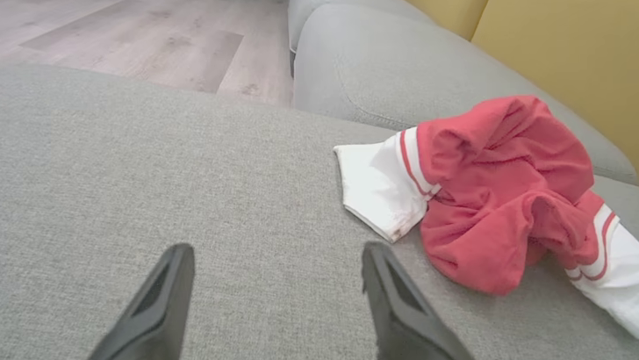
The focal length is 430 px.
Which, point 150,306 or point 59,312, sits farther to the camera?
point 59,312

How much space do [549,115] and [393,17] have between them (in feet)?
3.967

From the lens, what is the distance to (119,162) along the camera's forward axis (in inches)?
11.70

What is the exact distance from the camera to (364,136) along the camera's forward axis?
459 mm

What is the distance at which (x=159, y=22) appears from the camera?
7.091ft

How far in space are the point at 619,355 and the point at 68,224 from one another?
1.096 feet

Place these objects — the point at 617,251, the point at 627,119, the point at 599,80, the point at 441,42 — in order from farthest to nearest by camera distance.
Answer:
the point at 441,42
the point at 599,80
the point at 627,119
the point at 617,251

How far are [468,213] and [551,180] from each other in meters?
0.071

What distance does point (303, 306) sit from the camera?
0.745 ft

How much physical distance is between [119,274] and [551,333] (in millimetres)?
250

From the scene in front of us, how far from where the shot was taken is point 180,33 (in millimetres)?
2086

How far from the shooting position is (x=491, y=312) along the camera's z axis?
0.260 meters

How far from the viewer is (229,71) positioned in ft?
5.807

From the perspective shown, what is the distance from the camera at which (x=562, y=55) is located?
115.1cm

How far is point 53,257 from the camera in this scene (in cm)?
21.0

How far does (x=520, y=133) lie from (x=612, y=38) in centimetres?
89.7

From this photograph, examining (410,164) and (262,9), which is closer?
(410,164)

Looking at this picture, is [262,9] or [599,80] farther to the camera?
[262,9]

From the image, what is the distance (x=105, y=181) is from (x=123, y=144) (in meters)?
0.056

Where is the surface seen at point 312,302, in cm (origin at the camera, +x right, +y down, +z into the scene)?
(-0.4, 6.7, 23.1)

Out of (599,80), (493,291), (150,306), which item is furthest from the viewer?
(599,80)

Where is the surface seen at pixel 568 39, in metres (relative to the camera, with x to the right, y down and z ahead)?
(0.613, -0.344, 1.144)

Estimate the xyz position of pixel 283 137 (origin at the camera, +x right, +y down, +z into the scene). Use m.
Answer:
(-0.034, -0.038, 0.397)
